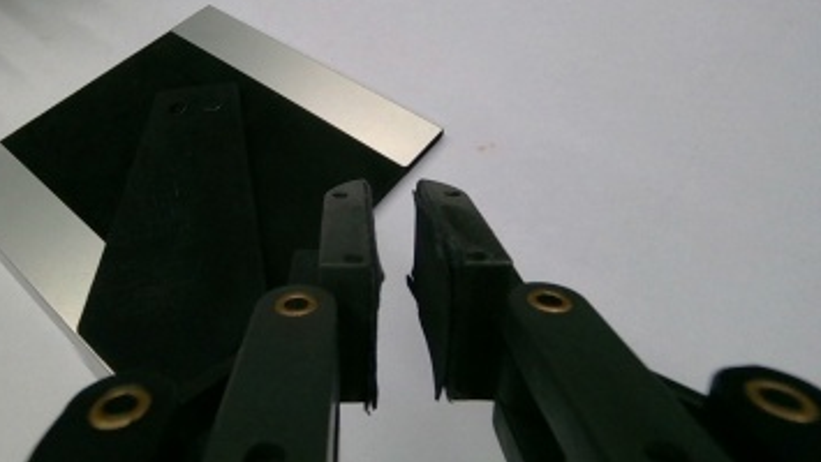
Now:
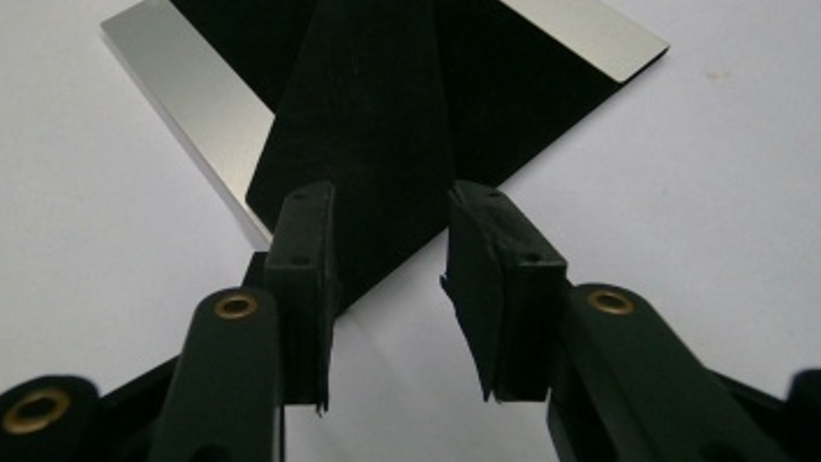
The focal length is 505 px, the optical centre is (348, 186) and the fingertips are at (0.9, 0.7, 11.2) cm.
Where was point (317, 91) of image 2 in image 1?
[143, 216]
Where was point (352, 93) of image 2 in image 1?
[174, 214]
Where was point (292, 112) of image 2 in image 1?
[120, 239]
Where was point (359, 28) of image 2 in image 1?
[180, 153]
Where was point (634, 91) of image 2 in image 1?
[420, 172]
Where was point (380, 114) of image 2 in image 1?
[199, 229]
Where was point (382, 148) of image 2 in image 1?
[201, 261]
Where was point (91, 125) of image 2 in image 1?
out of view
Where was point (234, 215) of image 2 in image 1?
[74, 345]
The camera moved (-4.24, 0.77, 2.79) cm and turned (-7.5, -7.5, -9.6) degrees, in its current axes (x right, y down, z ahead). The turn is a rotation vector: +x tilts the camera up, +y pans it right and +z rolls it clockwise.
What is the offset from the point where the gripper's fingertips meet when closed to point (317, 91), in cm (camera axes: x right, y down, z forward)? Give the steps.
In image 1: (143, 216)
Lens distortion: small
Without the rotation = (143, 216) rotated by (7.5, 7.5, 9.6) degrees = (219, 122)
Disparity in x = 219 − 317 = -98 px
Pixels from centre = 219 − 348 = -129 px
Depth = (focal length × move right − pixels from centre × move ahead) / disparity = (505 × (-4.24) − (-129) × 2.79) / (-98) = (-2141.2 − (-359.91)) / (-98) = -1781.29 / (-98) = 18.2 cm
Right of the camera = (x − centre x) × depth / focal length = (317 − 348) × 18.2 / 505 = -1.1 cm
Down from the camera = (y − centre y) × depth / focal length = (91 − 186) × 18.2 / 505 = -3.4 cm
Offset = (right, down, depth) − fingertips = (-1.1, -3.4, 18.2) − (0.9, 0.7, 11.2) = (-2.0, -4.1, 7.0) cm
Between the fingers? no
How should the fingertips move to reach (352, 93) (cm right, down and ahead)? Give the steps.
In image 1: (174, 214)
Lens distortion: small
Without the rotation = (174, 214) rotated by (7.5, 7.5, 9.6) degrees = (248, 125)
Disparity in x = 248 − 352 = -104 px
Pixels from centre = 248 − 348 = -100 px
Depth = (focal length × move right − pixels from centre × move ahead) / disparity = (505 × (-4.24) − (-100) × 2.79) / (-104) = (-2141.2 − (-279)) / (-104) = -1862.2 / (-104) = 17.9 cm
Right of the camera = (x − centre x) × depth / focal length = (352 − 348) × 17.9 / 505 = 0.1 cm
Down from the camera = (y − centre y) × depth / focal length = (93 − 186) × 17.9 / 505 = -3.3 cm
Offset = (right, down, depth) − fingertips = (0.1, -3.3, 17.9) − (0.9, 0.7, 11.2) = (-0.8, -4.0, 6.7) cm
Between the fingers? no
